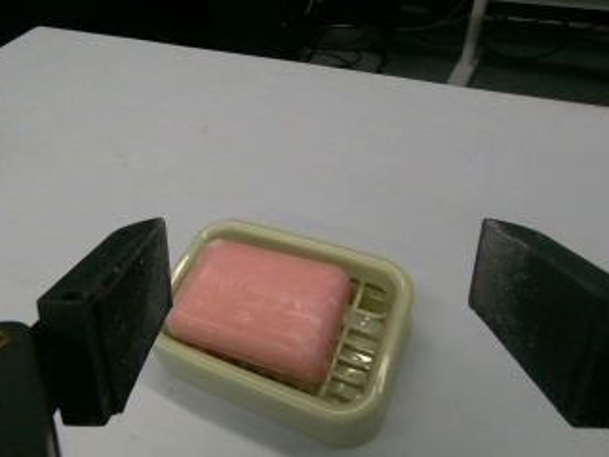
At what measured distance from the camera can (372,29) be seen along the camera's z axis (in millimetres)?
1658

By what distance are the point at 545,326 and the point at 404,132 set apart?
26.4cm

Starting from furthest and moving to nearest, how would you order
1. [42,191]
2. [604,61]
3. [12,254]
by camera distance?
[604,61] → [42,191] → [12,254]

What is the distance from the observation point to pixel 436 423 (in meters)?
0.190

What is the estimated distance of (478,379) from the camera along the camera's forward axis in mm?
201

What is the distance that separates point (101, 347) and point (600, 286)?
0.084 m

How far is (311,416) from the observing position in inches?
6.69

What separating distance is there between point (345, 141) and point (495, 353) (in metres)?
0.184

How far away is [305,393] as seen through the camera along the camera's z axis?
17.4 centimetres

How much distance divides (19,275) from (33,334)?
25.2 centimetres

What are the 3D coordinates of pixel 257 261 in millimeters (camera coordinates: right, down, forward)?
(-23, 16, 201)

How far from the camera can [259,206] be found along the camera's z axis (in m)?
0.288

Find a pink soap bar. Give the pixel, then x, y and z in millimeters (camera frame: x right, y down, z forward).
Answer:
(261, 307), at (-20, 36, 187)

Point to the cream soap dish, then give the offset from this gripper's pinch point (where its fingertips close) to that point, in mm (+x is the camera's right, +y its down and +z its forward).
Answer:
(379, 286), offset (34, 23, 100)

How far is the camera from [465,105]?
13.34 inches

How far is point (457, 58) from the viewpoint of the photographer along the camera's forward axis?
151.8 cm

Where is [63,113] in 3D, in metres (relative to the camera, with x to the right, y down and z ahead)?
(-0.235, -0.112, 0.391)

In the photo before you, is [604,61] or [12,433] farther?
[604,61]

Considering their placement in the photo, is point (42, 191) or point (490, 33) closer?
point (42, 191)
